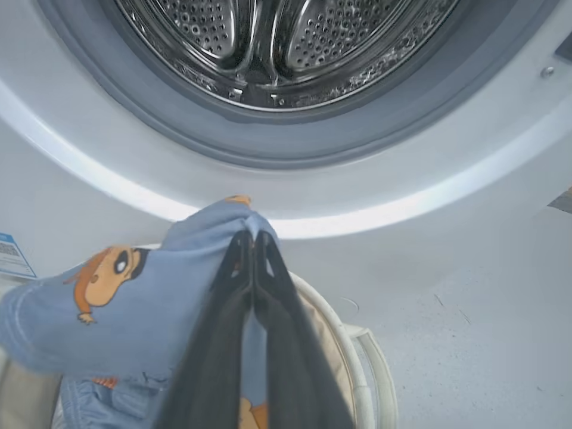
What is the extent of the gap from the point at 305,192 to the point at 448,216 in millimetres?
145

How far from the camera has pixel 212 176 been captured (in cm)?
28.7

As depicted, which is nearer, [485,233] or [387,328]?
[485,233]

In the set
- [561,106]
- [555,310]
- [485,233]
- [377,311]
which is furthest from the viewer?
[555,310]

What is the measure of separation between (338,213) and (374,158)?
74mm

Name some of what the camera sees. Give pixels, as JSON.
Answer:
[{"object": "drum", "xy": [263, 41]}, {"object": "clothes", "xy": [138, 309]}]

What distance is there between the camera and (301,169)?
28.4 cm

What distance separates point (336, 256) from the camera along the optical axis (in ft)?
1.179

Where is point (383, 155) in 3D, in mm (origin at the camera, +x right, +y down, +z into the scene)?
(88, -53, 269)

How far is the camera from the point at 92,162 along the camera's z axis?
10.21 inches

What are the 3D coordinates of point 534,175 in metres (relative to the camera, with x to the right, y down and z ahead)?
(0.217, -0.034, 0.262)

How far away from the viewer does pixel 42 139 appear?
9.00 inches

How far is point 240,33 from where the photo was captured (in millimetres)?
482

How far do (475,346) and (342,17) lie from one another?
687 mm

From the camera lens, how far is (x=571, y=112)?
8.77 inches

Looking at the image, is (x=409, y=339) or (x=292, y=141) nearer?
(x=292, y=141)

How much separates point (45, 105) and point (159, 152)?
9.7 centimetres

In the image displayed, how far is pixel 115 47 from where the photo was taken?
0.198 metres
